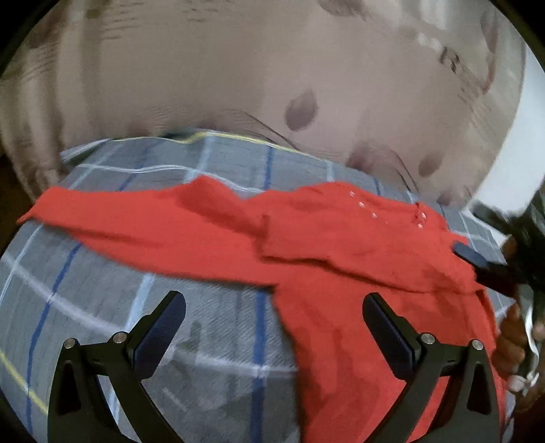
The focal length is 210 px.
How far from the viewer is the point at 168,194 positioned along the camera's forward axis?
244 mm

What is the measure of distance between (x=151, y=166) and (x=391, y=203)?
42.4 cm

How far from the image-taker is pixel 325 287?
7.77 inches

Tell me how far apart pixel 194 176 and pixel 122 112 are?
0.800 ft

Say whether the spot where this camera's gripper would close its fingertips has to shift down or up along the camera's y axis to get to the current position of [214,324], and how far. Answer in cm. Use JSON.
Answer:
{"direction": "down", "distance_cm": 4.5}

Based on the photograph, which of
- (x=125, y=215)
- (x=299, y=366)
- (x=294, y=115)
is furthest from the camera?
(x=294, y=115)

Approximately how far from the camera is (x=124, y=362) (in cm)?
4.7

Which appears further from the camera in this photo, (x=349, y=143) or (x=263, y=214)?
(x=349, y=143)

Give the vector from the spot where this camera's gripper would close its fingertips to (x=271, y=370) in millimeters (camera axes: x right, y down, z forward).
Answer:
(0, 77, 10)

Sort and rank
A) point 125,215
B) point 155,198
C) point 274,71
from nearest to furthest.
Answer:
point 125,215
point 155,198
point 274,71

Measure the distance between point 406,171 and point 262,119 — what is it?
1.012 ft

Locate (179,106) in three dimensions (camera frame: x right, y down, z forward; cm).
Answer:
(-16.9, -22.3, 30.5)

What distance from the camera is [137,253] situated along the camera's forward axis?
0.577ft

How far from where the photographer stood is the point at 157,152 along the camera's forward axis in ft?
1.039

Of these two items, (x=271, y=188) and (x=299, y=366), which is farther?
(x=271, y=188)

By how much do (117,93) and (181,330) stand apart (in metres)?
0.424

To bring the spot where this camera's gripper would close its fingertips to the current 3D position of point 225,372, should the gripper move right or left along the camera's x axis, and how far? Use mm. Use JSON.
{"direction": "left", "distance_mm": 36}

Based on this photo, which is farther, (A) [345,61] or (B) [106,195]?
(A) [345,61]

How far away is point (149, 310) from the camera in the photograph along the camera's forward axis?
15.1cm

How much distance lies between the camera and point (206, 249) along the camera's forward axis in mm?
198

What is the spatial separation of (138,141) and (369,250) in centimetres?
45.8

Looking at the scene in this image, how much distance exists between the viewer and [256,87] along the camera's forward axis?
289 mm

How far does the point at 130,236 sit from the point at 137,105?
29.1 cm

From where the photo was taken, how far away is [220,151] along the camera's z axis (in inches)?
12.91

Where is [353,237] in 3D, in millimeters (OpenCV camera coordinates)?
(101, 9, 251)

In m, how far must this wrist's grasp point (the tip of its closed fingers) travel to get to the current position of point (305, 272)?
0.081

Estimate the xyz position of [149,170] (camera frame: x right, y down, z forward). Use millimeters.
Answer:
(-196, -94, 282)
